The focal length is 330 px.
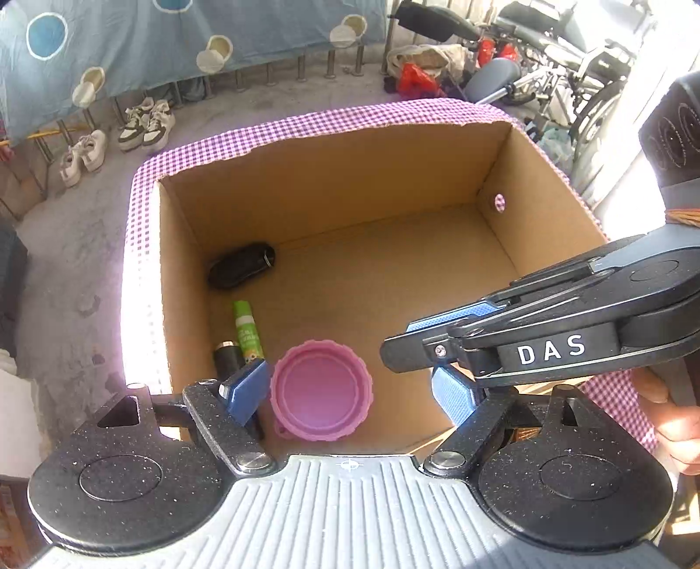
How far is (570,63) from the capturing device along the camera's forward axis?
0.70 m

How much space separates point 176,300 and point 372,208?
0.19 meters

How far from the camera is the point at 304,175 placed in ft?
0.77

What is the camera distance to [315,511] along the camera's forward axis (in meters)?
0.04

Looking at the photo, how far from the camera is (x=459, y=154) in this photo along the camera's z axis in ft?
0.86

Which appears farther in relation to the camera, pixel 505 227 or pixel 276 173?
pixel 505 227

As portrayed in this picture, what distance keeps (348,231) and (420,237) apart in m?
0.07

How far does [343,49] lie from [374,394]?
1473 millimetres

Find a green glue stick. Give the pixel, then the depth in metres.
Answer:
(247, 324), 0.235 metres

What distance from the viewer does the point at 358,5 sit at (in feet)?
3.14

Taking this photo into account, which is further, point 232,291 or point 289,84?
point 289,84

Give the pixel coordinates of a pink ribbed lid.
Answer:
[322, 390]

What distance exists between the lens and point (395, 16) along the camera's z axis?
0.78 metres

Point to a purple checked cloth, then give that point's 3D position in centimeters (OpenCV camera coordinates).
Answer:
[271,131], at (-10.0, -19.4, 36.9)

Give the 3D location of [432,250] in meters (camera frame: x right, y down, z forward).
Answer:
(0.074, -0.035, 0.298)

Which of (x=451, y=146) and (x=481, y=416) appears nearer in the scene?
(x=481, y=416)

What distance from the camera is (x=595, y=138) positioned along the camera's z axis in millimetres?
859

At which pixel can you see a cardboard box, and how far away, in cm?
[333, 184], 25.1 cm

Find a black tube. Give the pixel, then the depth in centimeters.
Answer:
(228, 355), 21.8 centimeters

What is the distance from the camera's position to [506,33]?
0.87m

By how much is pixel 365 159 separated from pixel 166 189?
14.8cm

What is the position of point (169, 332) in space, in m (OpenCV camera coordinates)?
(-0.090, 0.022, 0.145)

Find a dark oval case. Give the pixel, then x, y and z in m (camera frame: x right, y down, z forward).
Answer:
(241, 265), at (-0.092, -0.019, 0.263)
